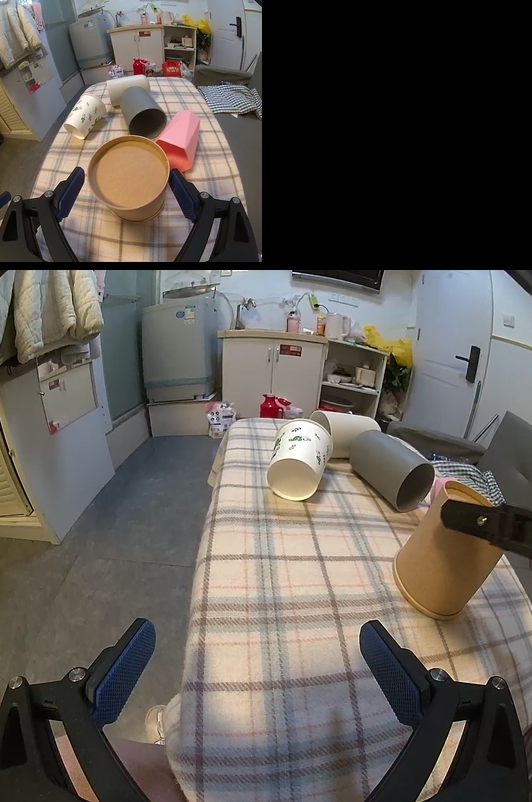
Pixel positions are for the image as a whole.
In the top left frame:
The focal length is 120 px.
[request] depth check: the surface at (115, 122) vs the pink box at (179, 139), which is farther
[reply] The surface at (115, 122)
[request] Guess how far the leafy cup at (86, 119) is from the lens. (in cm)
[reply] Around 23.2 cm
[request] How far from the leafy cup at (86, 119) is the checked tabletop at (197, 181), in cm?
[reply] Around 22.9 cm
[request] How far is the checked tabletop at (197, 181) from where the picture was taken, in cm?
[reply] Around 16.2 cm
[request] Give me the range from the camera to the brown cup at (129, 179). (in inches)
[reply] Around 4.0 in
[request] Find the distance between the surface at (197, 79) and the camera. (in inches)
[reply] Around 31.0 in
